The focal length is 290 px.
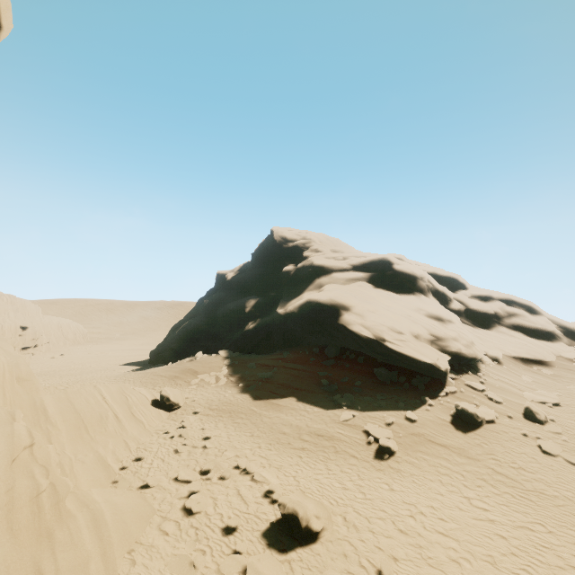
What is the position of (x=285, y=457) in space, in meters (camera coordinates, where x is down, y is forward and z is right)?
(7.86, 13.28, -0.10)

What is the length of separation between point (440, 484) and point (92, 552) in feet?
38.5

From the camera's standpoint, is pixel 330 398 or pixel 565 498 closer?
pixel 565 498

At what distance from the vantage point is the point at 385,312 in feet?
77.0

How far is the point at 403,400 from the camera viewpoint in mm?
17672

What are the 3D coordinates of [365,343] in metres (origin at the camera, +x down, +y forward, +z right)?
(4.20, 21.50, 5.81)

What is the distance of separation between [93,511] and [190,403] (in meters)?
11.7

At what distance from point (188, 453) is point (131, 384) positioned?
15122 millimetres

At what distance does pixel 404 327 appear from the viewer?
71.1 feet

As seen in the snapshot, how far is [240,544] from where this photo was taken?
8.12 meters

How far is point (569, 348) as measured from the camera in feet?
91.5

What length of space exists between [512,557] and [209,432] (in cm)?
1333

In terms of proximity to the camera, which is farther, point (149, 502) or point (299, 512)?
point (149, 502)

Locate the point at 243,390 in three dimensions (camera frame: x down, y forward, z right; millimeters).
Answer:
(7687, 21484, -3323)

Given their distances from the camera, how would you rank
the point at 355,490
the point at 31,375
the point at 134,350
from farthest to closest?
the point at 134,350
the point at 31,375
the point at 355,490

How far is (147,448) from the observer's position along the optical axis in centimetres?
1409

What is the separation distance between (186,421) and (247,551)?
34.9 feet

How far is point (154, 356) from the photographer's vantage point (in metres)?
39.4

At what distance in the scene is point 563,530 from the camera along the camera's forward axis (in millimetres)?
9062

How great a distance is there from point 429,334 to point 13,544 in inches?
905

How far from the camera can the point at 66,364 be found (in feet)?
134

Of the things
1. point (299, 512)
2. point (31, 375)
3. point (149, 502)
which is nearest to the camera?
point (299, 512)
